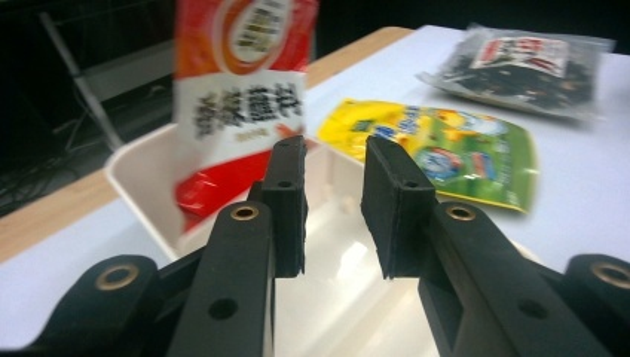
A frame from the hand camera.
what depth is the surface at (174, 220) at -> 24.1 cm.
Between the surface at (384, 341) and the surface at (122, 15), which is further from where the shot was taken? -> The surface at (122, 15).
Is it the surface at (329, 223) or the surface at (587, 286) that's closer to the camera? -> The surface at (587, 286).
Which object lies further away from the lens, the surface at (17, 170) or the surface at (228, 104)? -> The surface at (17, 170).
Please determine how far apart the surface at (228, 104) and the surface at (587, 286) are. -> 19.4 cm.
